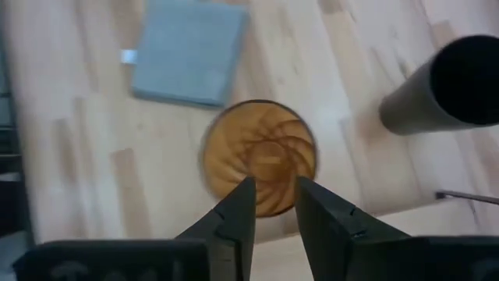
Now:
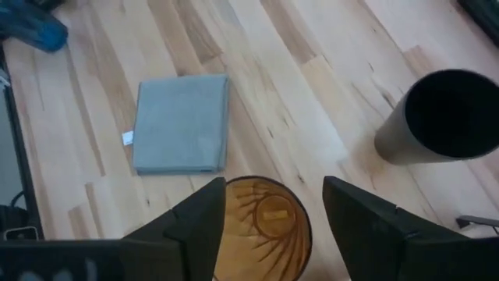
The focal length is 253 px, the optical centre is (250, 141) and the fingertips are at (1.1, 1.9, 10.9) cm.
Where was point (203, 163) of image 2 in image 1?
[206, 96]
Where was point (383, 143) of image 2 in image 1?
[387, 111]
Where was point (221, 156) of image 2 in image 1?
[225, 92]
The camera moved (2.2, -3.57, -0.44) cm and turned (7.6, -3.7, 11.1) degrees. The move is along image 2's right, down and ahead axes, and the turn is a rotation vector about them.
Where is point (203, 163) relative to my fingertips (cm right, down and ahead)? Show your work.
In image 1: (206, 96)
Lens distortion: small
With the camera's turn undone = (206, 96) rotated by (-7.6, 3.7, -11.1) degrees = (219, 138)
Disparity in y = 138 - 163 = -25 px
Pixels from centre = 138 - 141 = -3 px
Depth = (focal length · move down - pixels from centre · move ahead) / disparity = (253 · (-3.57) - (-3) · (-0.44)) / (-25) = (-903.21 - 1.32) / (-25) = -904.53 / (-25) = 36.2 cm
Right of the camera = (x - centre x) · depth / focal length = (203 - 250) · 36.2 / 253 = -6.7 cm
Down from the camera = (y - centre y) · depth / focal length = (163 - 141) · 36.2 / 253 = 3.1 cm
Offset = (right, down, depth) - fingertips = (-6.7, 3.1, 36.2) - (1.1, 1.9, 10.9) = (-7.8, 1.2, 25.3) cm
Would closing now pinch that exact spot? no
